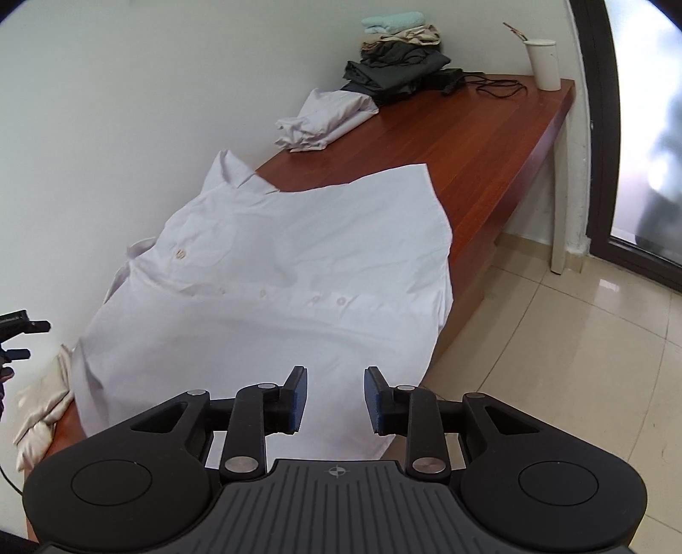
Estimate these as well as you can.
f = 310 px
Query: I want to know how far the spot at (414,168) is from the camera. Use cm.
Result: I'd say 43.5 cm.
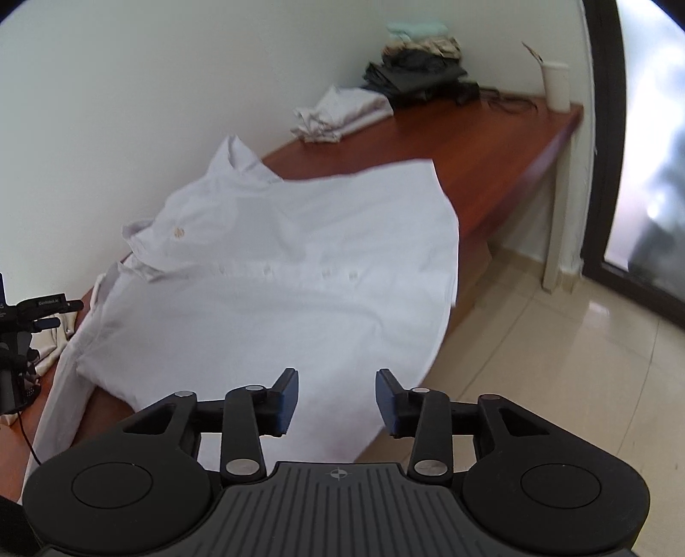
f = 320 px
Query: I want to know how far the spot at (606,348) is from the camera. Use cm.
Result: I'd say 84.8 cm.
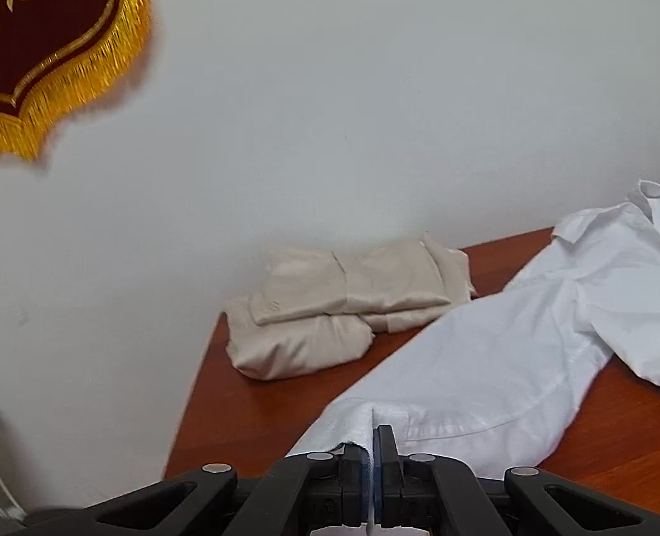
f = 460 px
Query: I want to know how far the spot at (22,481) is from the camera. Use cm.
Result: I'd say 112.6 cm.
